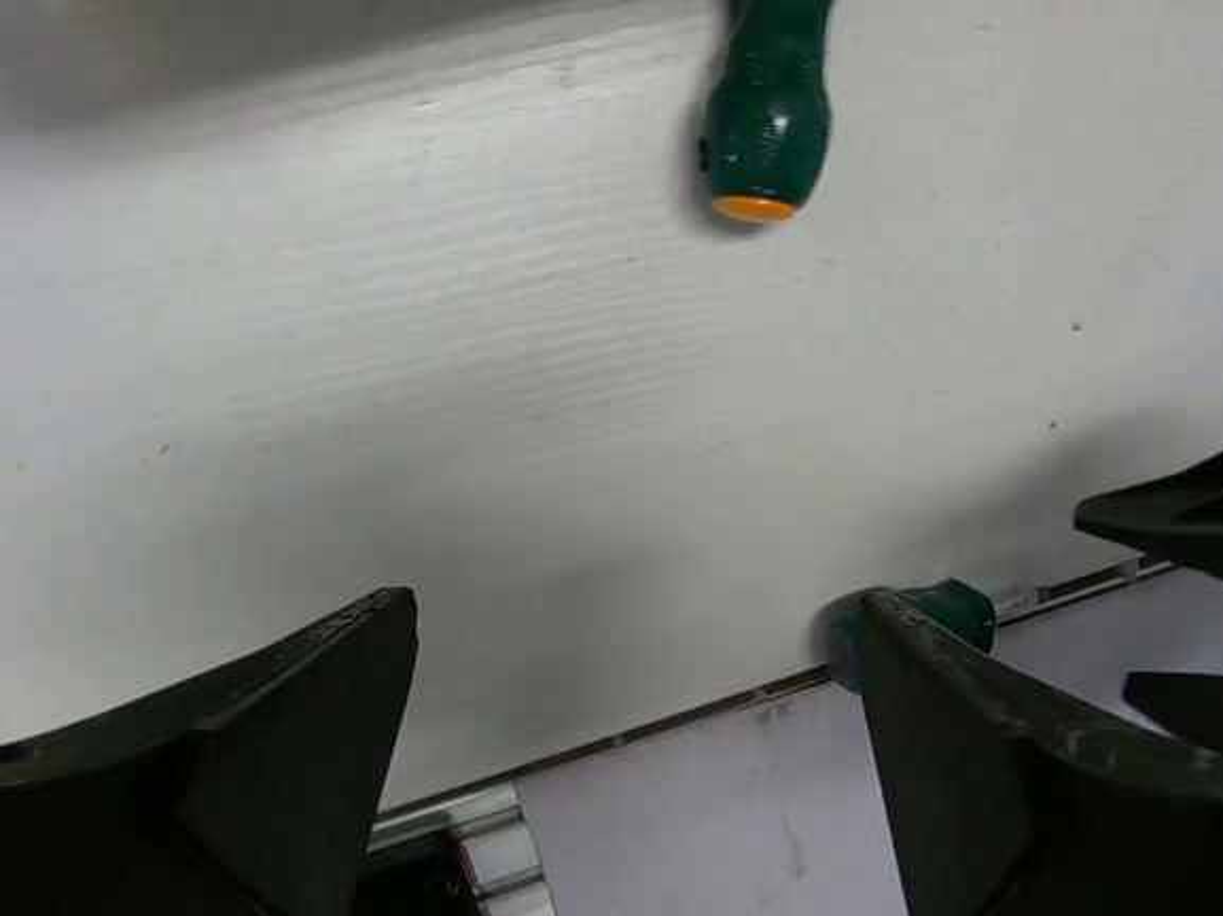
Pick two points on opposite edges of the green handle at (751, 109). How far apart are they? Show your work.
Actual span ≈ 3.1 cm
Edges: (707, 109), (830, 111)
Span in the image = √((830 − 707)² + (111 − 109)²) = 123 px
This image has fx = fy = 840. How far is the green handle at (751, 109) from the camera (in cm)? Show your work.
Distance = focal length × actual span ÷ span in the image = 840 × 3.1 ÷ 123 = 21.2 cm
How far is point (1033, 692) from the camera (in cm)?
9.6
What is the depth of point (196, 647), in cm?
23.9
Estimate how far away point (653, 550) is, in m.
0.270
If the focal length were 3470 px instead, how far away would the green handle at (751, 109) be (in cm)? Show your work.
Distance = focal length × actual span ÷ span in the image = 3470 × 3.1 ÷ 123 = 87.5 cm
